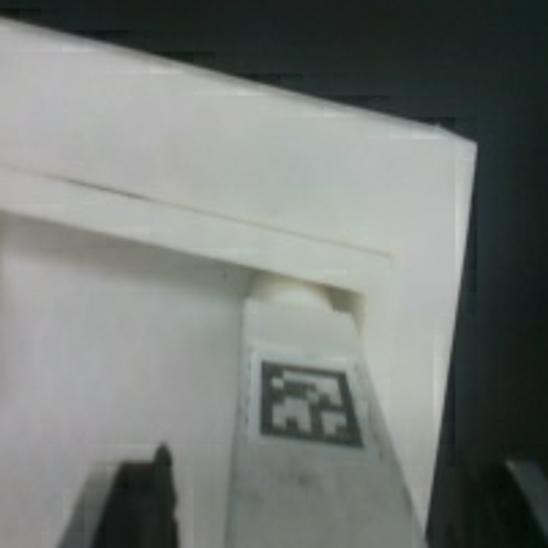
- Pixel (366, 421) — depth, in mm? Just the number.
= 78
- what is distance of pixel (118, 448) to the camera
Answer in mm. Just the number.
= 158
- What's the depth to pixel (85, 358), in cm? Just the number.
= 15.3
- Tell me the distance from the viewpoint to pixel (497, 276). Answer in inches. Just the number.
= 5.9
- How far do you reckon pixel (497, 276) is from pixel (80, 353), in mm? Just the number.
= 147
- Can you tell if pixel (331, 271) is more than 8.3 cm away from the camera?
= yep
